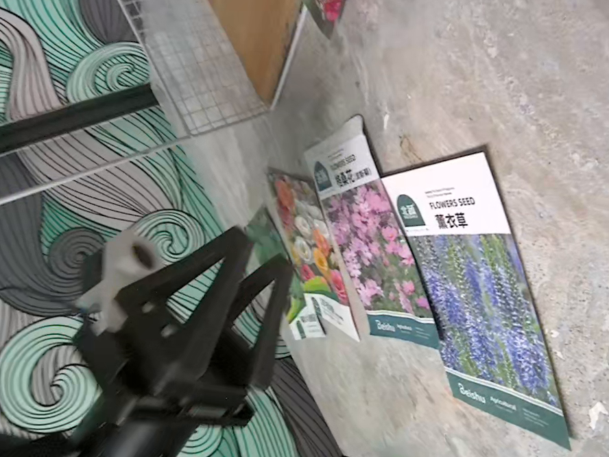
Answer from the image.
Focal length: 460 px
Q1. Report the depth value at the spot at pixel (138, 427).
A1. 25.9 cm.

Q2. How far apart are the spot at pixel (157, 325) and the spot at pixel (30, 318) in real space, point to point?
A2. 62.8 cm.

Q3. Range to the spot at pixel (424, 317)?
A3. 32.1 cm.

